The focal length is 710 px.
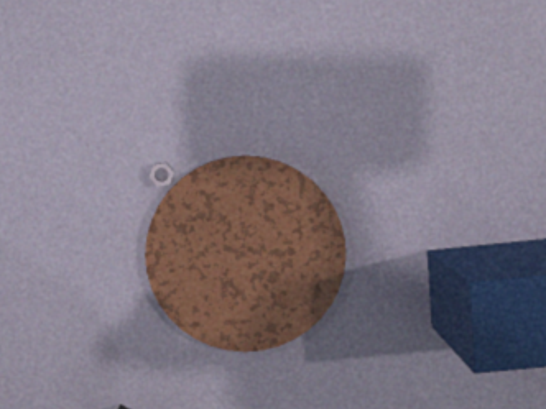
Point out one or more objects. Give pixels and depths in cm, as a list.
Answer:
- coaster (245, 253): 31.7 cm
- nut (153, 174): 30.7 cm

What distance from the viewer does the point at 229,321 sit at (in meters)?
0.322

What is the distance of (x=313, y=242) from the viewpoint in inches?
12.55

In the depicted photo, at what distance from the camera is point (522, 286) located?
0.276 m

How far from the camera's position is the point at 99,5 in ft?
0.979

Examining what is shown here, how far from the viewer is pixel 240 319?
0.322 metres

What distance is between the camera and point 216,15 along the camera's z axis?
0.303 metres
